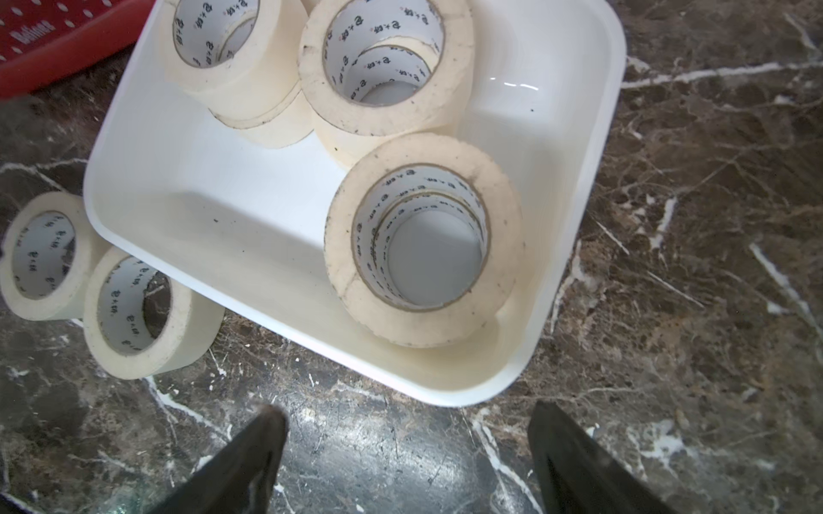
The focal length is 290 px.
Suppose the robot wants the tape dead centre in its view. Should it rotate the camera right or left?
left
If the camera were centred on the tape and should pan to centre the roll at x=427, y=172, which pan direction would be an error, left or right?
left
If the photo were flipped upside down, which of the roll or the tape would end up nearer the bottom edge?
the roll
